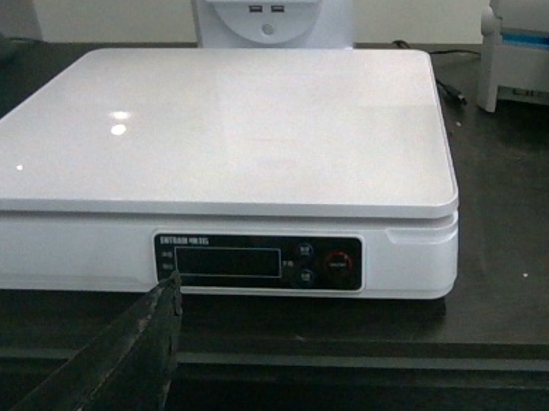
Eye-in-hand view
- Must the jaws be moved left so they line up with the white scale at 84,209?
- Yep
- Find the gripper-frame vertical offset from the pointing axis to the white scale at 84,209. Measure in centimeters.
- Down: 13.3 centimeters
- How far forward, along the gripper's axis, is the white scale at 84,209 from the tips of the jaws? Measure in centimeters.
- 21.8 centimeters
